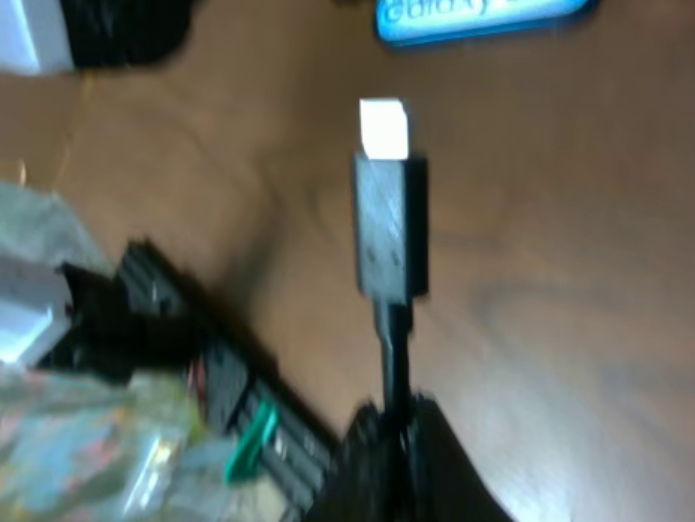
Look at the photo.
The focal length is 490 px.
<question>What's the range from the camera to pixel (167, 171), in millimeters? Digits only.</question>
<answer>642</answer>
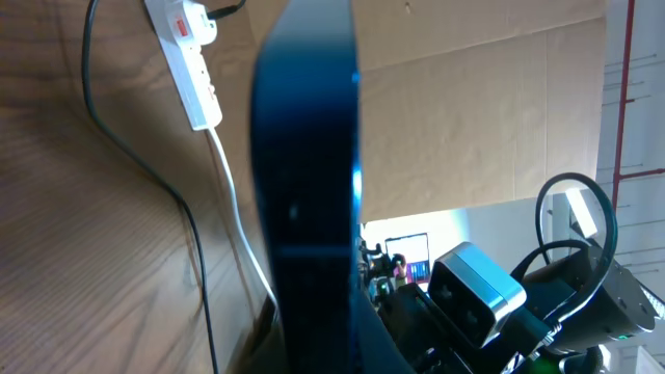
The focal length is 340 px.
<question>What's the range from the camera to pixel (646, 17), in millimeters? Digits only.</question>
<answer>2848</answer>
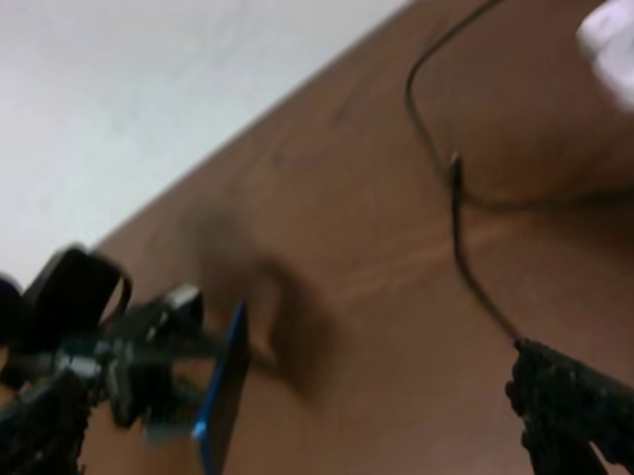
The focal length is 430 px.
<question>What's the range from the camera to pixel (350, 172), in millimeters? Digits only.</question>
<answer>503</answer>
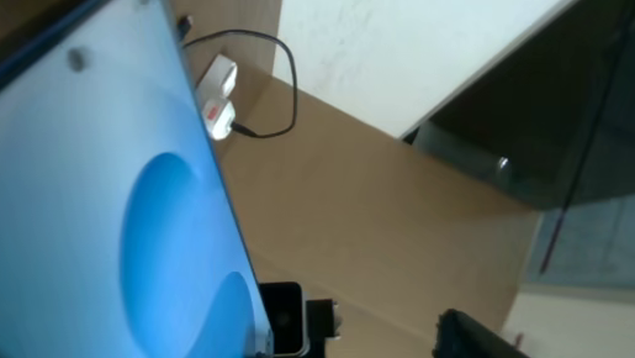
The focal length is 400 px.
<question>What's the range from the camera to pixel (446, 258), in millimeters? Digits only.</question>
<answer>996</answer>
